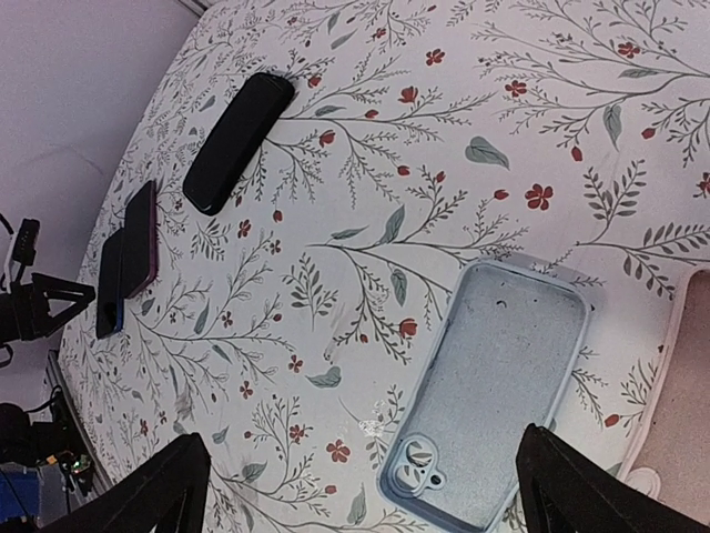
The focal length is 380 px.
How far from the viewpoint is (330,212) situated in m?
0.273

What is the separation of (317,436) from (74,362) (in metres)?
0.494

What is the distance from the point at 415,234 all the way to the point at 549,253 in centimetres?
8.3

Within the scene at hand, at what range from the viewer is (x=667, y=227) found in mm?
157

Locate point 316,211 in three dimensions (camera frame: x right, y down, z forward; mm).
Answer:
(-30, -40, 280)

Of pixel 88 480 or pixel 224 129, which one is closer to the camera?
pixel 224 129

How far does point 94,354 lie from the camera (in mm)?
439

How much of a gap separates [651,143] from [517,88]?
9.6 centimetres

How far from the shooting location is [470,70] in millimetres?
240

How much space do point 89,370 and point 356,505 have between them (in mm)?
455

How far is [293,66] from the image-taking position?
34.3 centimetres

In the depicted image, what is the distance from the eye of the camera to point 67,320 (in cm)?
32.5

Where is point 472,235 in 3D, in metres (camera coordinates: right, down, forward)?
(0.068, -0.017, 0.216)

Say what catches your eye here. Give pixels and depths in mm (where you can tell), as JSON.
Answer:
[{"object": "empty light blue case", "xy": [493, 390], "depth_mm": 189}, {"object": "black phone", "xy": [237, 142], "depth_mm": 335}, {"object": "pink case", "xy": [682, 411]}]

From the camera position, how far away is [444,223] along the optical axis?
0.226 metres

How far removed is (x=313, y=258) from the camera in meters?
0.272

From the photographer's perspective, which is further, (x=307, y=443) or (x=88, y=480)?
(x=88, y=480)

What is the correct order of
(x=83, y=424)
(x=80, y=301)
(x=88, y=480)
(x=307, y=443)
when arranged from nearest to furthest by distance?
(x=307, y=443), (x=80, y=301), (x=88, y=480), (x=83, y=424)
